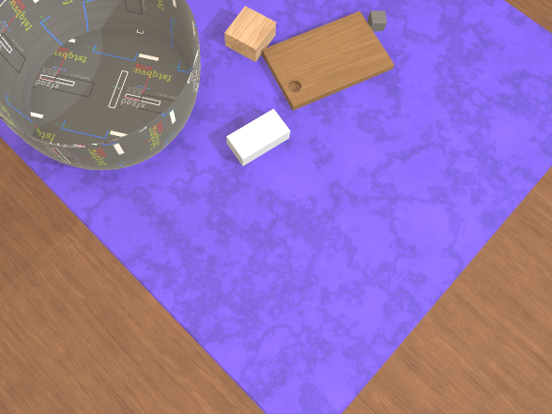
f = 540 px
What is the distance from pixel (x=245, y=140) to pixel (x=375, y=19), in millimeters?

262 mm.

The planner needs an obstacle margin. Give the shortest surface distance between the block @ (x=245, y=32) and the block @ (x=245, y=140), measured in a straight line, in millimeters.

88 mm.

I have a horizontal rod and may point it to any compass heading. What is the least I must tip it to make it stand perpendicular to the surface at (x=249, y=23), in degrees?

90°.

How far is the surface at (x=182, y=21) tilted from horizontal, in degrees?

85°.

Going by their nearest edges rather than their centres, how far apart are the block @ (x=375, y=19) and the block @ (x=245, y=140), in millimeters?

195 mm.

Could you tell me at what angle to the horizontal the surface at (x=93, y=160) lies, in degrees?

86°.

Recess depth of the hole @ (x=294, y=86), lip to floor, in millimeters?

7 mm.

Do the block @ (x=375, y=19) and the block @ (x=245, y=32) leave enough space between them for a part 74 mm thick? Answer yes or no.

Yes.

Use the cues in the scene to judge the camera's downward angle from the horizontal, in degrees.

72°.

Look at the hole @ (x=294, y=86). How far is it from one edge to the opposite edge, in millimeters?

18 mm.

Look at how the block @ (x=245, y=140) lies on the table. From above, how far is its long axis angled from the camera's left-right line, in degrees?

34°.

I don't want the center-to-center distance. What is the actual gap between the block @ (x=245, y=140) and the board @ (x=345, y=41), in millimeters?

27 mm.

